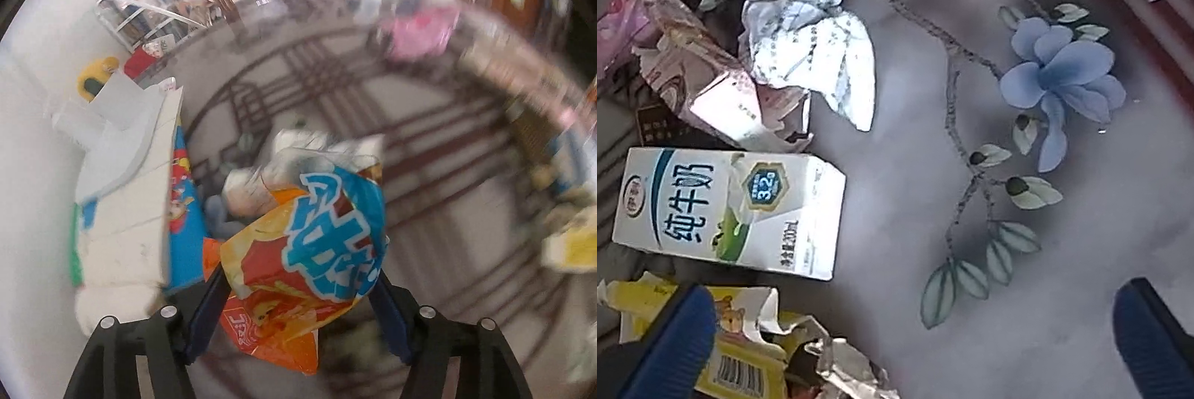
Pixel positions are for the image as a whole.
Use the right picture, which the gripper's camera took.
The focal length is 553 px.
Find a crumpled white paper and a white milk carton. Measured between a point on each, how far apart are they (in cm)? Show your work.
Crumpled white paper: pixel (813, 47), depth ≈ 25.3 cm
White milk carton: pixel (732, 209), depth ≈ 23.1 cm
Offset in the image plane ≈ 8.0 cm
Depth offset = 25.3 - 23.1 = 2.2 cm
Straight-line distance = sqrt(offset in the image plane^2 + depth offset^2) = sqrt(8.0^2 + 2.2^2) = 8.3 cm
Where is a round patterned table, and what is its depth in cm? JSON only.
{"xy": [1098, 289], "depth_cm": 19.8}
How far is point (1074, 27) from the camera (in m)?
0.245
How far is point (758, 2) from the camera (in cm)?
26.1
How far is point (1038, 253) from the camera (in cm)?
21.4
